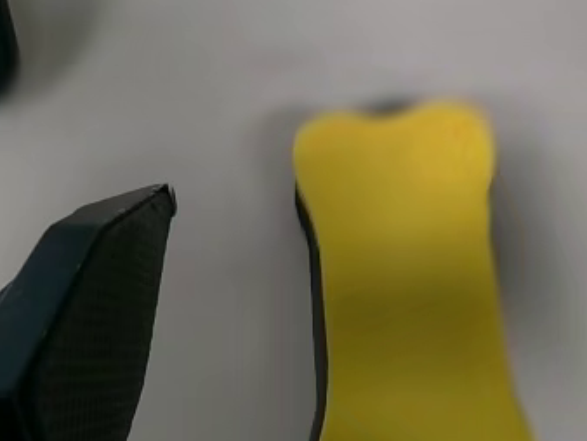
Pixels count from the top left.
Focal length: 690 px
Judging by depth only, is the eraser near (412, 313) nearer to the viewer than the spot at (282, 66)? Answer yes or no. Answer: Yes
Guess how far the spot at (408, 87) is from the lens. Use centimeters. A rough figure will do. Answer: It's roughly 15 centimeters from the lens.
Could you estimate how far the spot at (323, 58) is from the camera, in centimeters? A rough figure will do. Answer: Maybe 15 centimeters.
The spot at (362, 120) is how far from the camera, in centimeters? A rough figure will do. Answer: I'd say 13 centimeters.
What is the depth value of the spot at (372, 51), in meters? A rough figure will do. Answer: 0.15 meters or so.
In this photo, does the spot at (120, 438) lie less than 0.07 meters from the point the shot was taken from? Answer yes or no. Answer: No
